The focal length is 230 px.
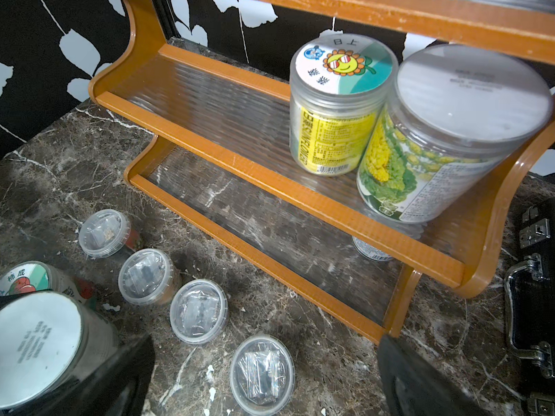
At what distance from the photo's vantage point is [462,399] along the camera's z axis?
6.4cm

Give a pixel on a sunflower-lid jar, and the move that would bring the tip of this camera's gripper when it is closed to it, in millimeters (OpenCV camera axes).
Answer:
(339, 108), offset (51, -122, 84)

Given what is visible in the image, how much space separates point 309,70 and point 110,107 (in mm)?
284

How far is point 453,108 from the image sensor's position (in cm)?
14.6

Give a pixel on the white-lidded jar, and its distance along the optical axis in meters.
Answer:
(23, 345), 0.181 meters

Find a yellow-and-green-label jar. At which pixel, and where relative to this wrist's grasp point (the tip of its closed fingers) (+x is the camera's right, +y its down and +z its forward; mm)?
[437, 151], offset (103, -85, 56)

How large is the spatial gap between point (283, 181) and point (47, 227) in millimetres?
471

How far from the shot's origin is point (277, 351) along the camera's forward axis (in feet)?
0.833

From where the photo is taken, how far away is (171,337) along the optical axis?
1.040 feet

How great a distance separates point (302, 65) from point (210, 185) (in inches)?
11.54

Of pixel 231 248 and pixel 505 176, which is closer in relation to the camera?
pixel 505 176

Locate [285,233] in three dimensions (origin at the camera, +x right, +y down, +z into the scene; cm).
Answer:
(1.3, 4.0, 38.6)

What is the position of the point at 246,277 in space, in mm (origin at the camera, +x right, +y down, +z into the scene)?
(-49, 100, 355)

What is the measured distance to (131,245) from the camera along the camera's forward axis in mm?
348

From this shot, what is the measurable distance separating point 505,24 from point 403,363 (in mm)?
140

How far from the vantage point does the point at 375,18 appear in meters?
0.127

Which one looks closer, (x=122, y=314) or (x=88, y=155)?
(x=122, y=314)

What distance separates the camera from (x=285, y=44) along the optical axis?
21.77 inches

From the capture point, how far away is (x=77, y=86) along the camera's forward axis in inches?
23.28

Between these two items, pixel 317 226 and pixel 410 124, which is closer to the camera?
pixel 410 124
